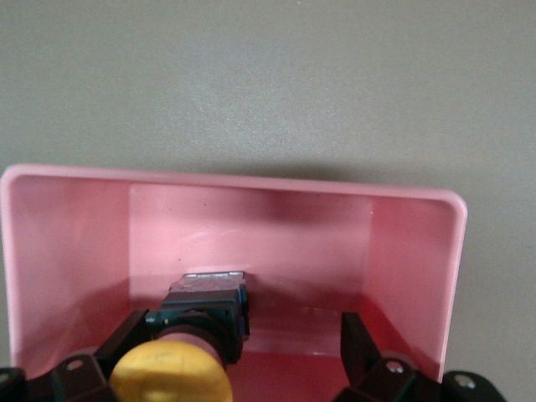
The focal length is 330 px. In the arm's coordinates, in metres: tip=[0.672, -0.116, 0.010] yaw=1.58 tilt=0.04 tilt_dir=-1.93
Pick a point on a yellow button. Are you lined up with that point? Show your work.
Yellow button: at (171, 376)
Where the gripper would land: (248, 320)
Gap right in the image ≈ -0.017 m
Gap up in the image ≈ 0.014 m, after correcting for the viewing angle (in raw pixels, the point is below the landing spot)
Image right, in the arm's axes = (cos(yaw), sin(yaw)) = (cos(1.58), sin(1.58)) = (-0.009, 1.000)
Image up, in the arm's axes = (-sin(yaw), cos(yaw)) = (-1.000, -0.009)
Move = gap right × image right + gap up × image up = -0.017 × (-0.009, 1.000) + 0.014 × (-1.000, -0.009) = (-0.014, -0.017) m
Goal = tip + move = (0.672, -0.116) + (-0.014, -0.017) = (0.658, -0.133) m
Length of the move = √((-0.014)² + (-0.017)²) = 0.022 m
Lined up (within 0.02 m)? 0.022 ≥ 0.02, so no
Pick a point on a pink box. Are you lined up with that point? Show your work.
Pink box: at (419, 252)
Where the gripper would land: (248, 320)
Gap right in the image ≈ 0.071 m
Gap up in the image ≈ 0.042 m
Image right, in the arm's axes = (cos(yaw), sin(yaw)) = (cos(1.58), sin(1.58)) = (-0.009, 1.000)
Image up, in the arm's axes = (-sin(yaw), cos(yaw)) = (-1.000, -0.009)
Move = gap right × image right + gap up × image up = 0.071 × (-0.009, 1.000) + 0.042 × (-1.000, -0.009) = (-0.043, 0.071) m
Goal = tip + move = (0.672, -0.116) + (-0.043, 0.071) = (0.629, -0.045) m
Length of the move = √((-0.043)² + 0.071²) = 0.083 m
Lined up (within 0.02 m)? 0.083 ≥ 0.02, so no
